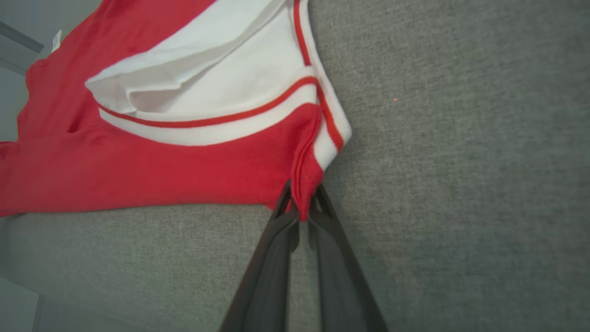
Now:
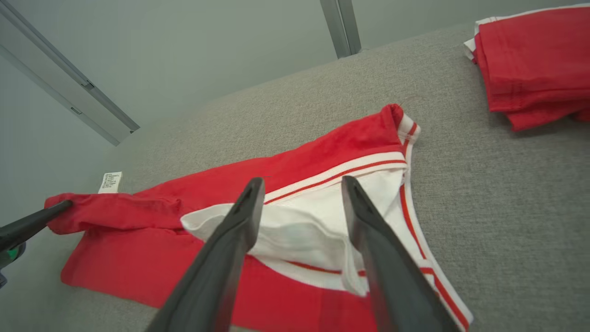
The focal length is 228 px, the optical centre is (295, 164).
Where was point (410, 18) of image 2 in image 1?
out of view
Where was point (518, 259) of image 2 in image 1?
[433, 45]
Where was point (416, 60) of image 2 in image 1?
out of view
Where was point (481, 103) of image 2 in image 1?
out of view
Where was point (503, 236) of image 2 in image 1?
[417, 22]
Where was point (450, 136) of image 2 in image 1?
out of view
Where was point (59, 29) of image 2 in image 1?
out of view
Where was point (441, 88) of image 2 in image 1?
out of view
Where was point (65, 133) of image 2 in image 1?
out of view
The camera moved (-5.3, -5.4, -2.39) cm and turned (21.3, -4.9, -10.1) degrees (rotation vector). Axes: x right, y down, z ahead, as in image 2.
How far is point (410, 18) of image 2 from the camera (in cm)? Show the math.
Match in image 1: out of view, so can't triangulate
Depth by eye ≈ 53.9 cm
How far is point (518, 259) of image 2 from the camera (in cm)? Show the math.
Match in image 1: (433, 45)
Lens distortion: too large to triangulate
Depth by eye ≈ 11.9 cm
